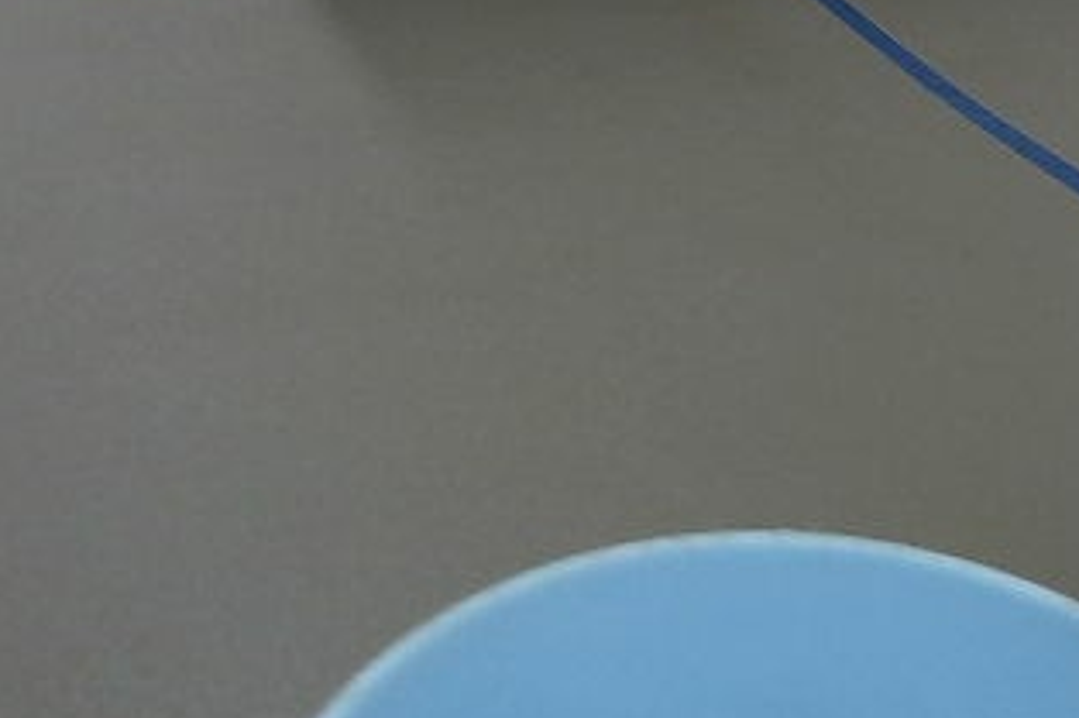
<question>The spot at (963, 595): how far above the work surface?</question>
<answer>It's 7.5 centimeters up.</answer>
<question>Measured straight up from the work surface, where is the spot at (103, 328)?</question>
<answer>It's 0.0 centimeters up.</answer>
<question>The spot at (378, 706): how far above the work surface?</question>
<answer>It's 7.2 centimeters up.</answer>
